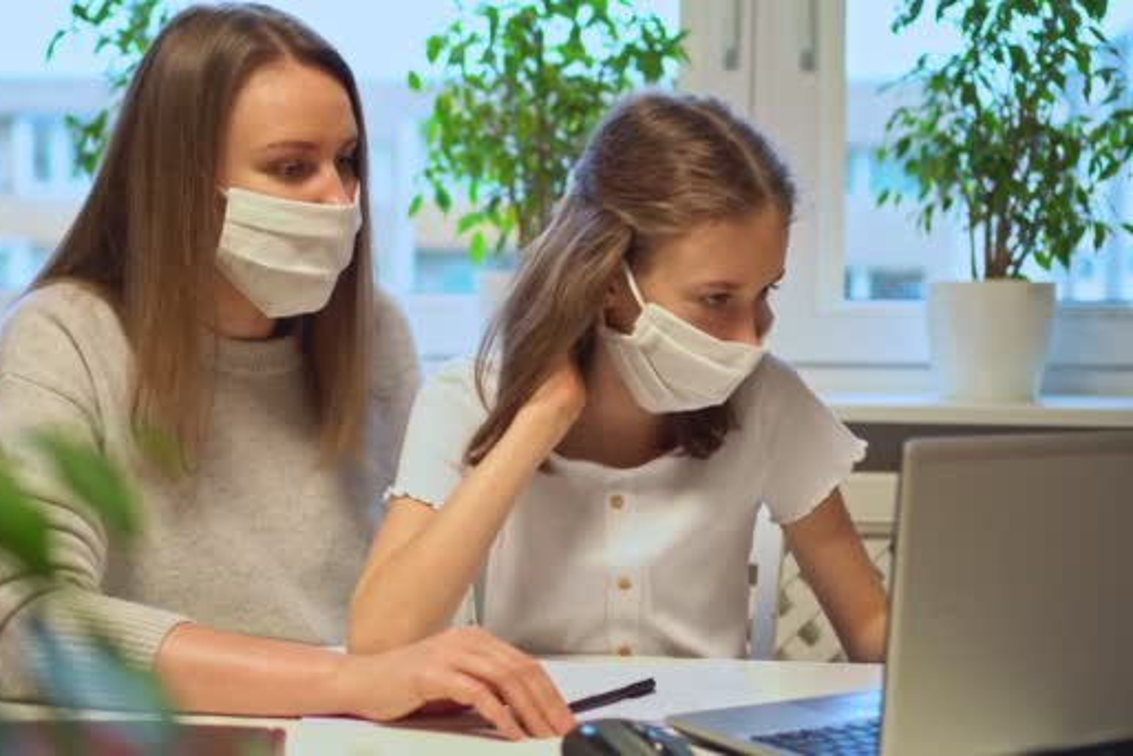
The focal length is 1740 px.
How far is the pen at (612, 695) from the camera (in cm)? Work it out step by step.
Edge pixels: (570, 710), (656, 683)
True size across the line of sight ≈ 6.7 cm
Size in the image = √((656 - 570)² + (710 - 683)²) = 90 px
Distance from the camera = focal length · true size / size in the image = 1740 · 6.7 / 90 = 129.5 cm
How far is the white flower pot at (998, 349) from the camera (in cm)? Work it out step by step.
Edge pixels: (928, 339), (1051, 339)
True size across the line of sight ≈ 16.3 cm
Size in the image = 1051 - 928 = 123 px
Distance from the camera = focal length · true size / size in the image = 1740 · 16.3 / 123 = 230.6 cm
